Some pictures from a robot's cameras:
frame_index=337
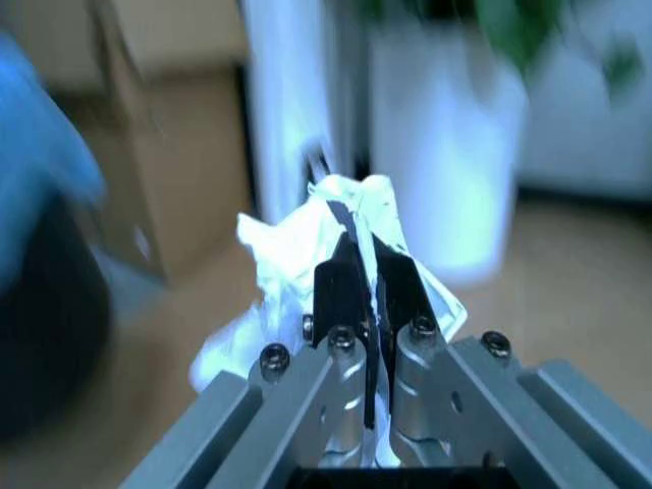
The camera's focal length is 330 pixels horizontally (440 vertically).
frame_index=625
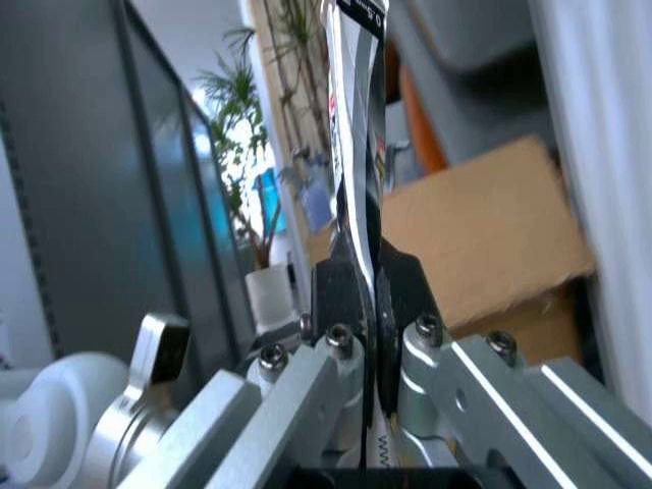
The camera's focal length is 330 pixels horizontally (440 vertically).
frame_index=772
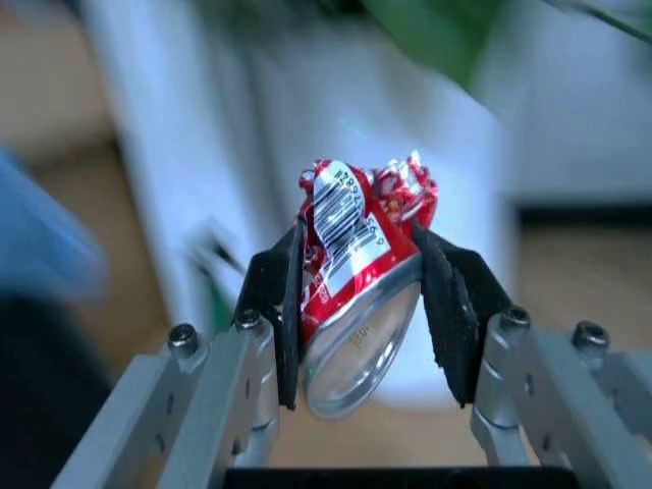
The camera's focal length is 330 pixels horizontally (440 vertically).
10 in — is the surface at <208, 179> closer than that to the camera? No
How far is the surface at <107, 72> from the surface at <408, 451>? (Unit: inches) Just about 30.3 in.
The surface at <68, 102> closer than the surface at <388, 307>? No
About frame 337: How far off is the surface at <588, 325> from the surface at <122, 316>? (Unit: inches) About 39.9 in, straight-line.
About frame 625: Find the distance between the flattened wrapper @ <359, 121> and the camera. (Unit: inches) I'd say 4.6 in.
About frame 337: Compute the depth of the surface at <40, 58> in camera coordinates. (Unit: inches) 29.5 in.
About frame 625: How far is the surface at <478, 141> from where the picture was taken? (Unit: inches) About 30.7 in.
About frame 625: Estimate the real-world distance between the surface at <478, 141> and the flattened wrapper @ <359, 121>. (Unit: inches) Somewhere around 30.3 in.
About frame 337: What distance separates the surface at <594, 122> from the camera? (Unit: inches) Roughly 38.7 in from the viewpoint.
